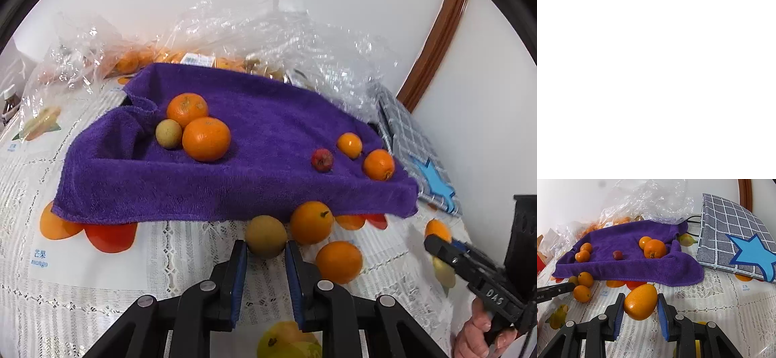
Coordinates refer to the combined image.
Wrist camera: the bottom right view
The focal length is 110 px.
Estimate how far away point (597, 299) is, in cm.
18.2
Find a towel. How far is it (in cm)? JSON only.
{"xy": [631, 261], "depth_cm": 17.5}
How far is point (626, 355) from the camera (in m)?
0.10
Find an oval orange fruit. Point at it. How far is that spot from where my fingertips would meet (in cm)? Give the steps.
Where the fingertips would meet: pixel (641, 298), depth ≈ 12.9 cm
Oval orange fruit: pixel (641, 301), depth ≈ 10.0 cm
Forward = object depth − fingertip depth = 10.0 − 12.9 = -2.9 cm
Right of the fingertips ≈ -0.1 cm
Down from the fingertips ≈ -0.5 cm
Total distance = √(forward² + right² + down²) = √((-2.9)² + (-0.1)² + (-0.5)²) = 2.9 cm
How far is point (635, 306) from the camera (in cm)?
9.8
